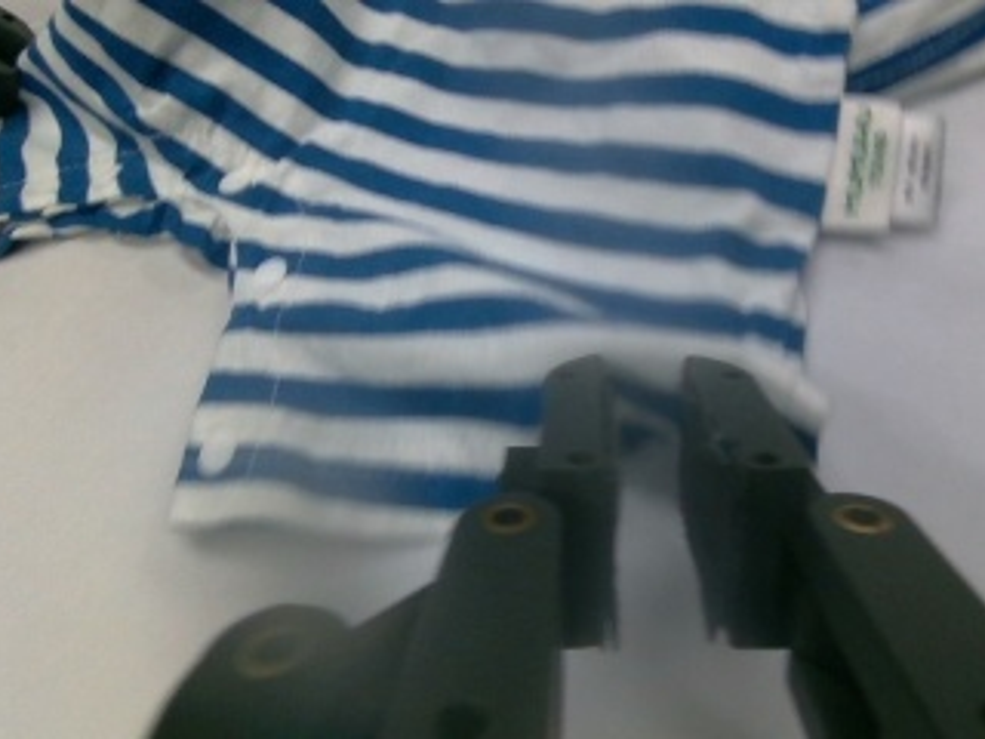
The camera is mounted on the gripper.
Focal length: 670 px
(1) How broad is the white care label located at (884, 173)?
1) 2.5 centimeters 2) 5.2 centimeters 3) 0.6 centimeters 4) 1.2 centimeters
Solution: 1) 2.5 centimeters
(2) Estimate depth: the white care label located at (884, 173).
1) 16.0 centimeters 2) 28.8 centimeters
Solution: 1) 16.0 centimeters
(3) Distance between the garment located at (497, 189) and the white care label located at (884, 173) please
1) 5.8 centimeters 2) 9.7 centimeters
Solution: 2) 9.7 centimeters
